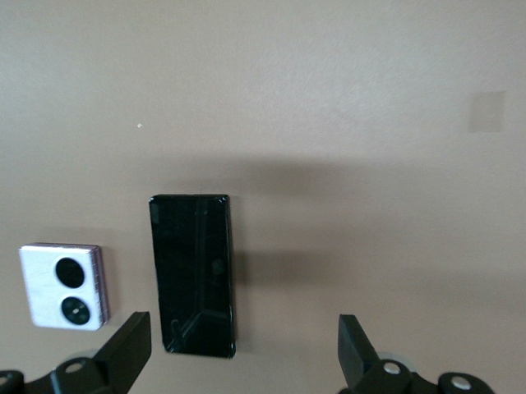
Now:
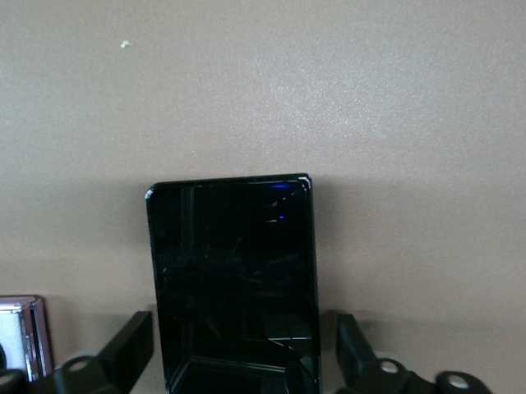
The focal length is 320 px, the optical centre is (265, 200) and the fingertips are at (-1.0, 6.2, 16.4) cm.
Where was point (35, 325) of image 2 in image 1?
[97, 261]
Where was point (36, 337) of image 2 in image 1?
[97, 266]
